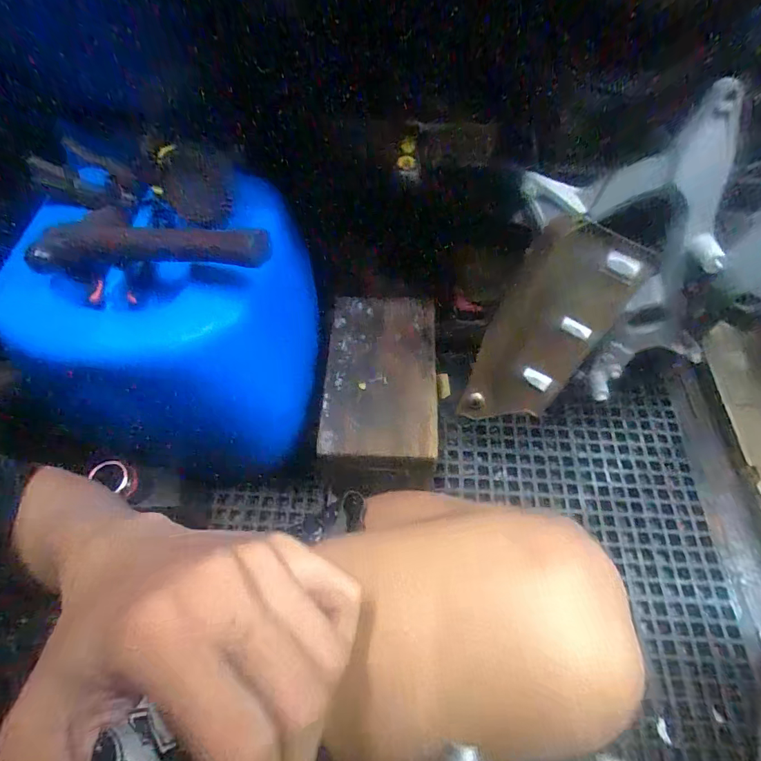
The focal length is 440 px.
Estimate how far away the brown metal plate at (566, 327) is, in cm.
59.4
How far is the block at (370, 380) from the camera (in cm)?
64.2
